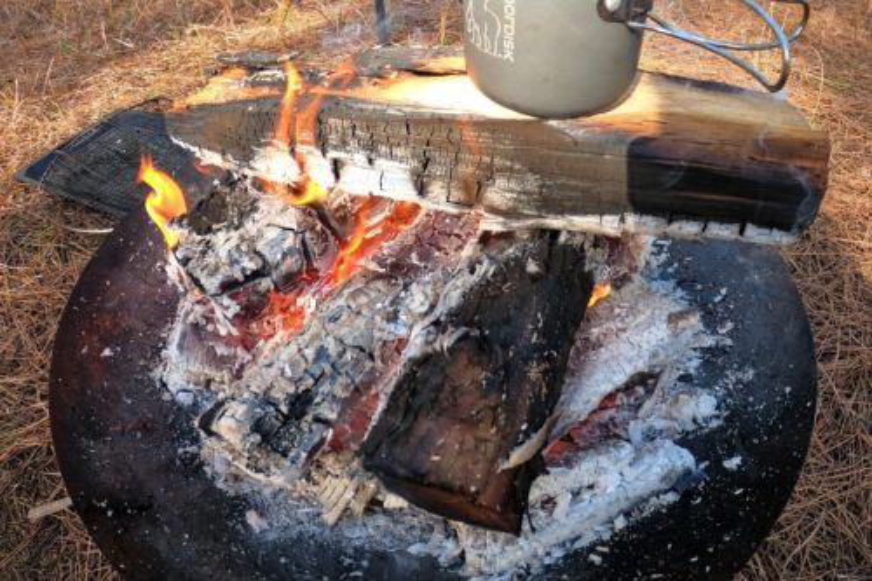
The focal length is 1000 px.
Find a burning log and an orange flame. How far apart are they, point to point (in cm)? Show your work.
Burning log: pixel (538, 159), depth ~ 57.1 cm
Orange flame: pixel (304, 129), depth ~ 60.3 cm
Gap across the image ~ 13.9 cm
Depth gap = 60.3 - 57.1 = 3.2 cm
Straight-line distance = sqrt(gap across the image**2 + depth gap**2) = sqrt(13.9**2 + 3.2**2) = 14.3 cm
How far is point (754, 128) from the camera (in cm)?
56.7
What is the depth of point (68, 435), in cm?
61.7
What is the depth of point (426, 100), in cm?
59.7
